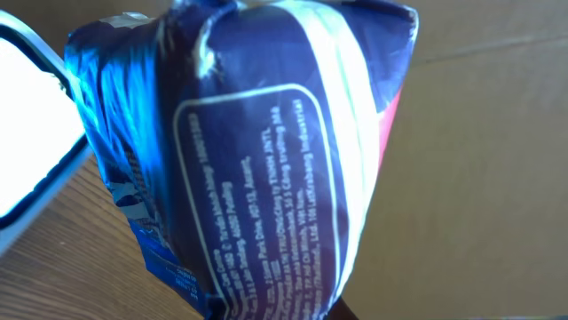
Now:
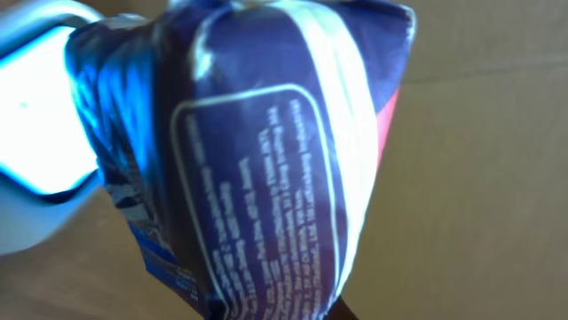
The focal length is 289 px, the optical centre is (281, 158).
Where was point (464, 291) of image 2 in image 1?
[446, 273]
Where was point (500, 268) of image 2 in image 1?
[477, 247]
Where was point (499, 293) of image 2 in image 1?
[479, 272]
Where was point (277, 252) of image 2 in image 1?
moved
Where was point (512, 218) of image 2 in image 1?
[484, 198]
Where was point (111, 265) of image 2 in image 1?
[70, 291]
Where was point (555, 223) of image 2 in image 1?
[523, 199]
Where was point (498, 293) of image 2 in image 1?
[478, 272]
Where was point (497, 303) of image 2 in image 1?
[478, 281]
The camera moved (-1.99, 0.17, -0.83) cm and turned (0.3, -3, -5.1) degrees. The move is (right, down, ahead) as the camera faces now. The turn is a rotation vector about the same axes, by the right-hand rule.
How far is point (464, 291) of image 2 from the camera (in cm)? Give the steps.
Match in image 1: (446, 273)
Lens distortion: small
Without the rotation = (446, 273) rotated by (-0.3, 3, 5.1) degrees = (456, 294)
Disparity in x = 456 - 464 = -8 px, too small to triangulate
Depth by eye ≈ 49.2 cm
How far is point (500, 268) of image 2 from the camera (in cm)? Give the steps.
Match in image 1: (477, 247)
Lens distortion: small
Without the rotation = (477, 247) rotated by (-0.3, 3, 5.1) degrees = (491, 270)
Disparity in x = 491 - 500 = -9 px, too small to triangulate
Depth by eye ≈ 45.5 cm
